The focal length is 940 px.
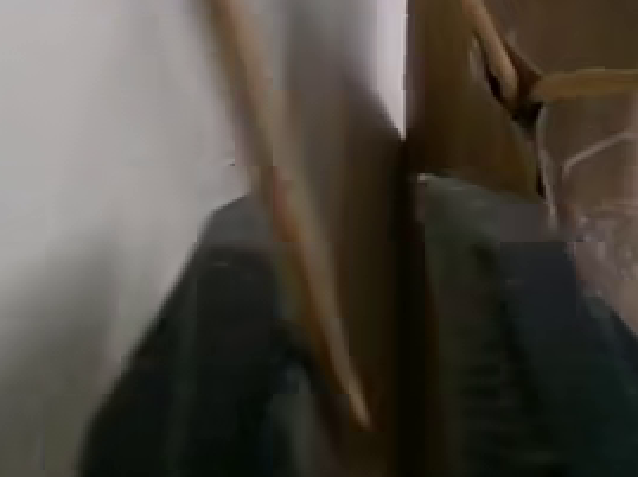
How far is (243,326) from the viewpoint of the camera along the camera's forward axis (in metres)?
0.072

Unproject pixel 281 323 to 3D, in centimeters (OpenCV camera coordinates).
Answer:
(-0.3, 0.6, 7.3)

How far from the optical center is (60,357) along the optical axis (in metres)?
0.102

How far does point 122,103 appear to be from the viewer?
11.7 centimetres

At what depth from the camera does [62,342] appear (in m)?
0.102

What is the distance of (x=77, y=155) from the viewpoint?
0.354 ft

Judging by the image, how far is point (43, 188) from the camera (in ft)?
0.335

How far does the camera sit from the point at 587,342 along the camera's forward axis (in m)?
0.072

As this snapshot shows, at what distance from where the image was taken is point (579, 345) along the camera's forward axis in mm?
72

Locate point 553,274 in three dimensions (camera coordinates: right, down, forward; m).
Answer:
(0.019, 0.003, 0.078)

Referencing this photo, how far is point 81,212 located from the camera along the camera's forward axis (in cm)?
10.8
